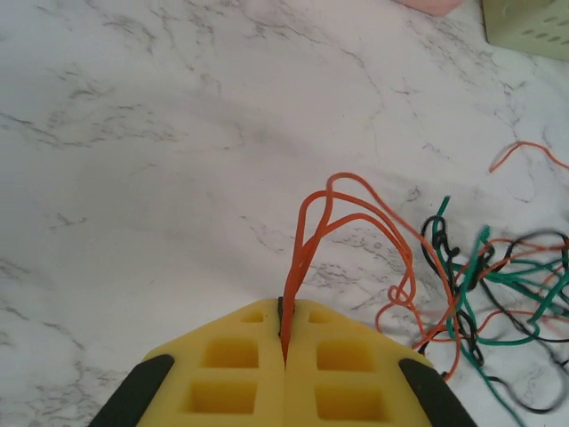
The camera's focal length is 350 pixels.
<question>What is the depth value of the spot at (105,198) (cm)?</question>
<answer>16.2 cm</answer>
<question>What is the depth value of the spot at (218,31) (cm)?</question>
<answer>19.3 cm</answer>
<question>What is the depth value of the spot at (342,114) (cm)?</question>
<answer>21.5 cm</answer>
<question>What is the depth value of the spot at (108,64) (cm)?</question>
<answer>17.0 cm</answer>
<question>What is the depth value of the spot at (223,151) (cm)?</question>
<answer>18.5 cm</answer>
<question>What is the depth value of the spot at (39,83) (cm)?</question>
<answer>15.8 cm</answer>
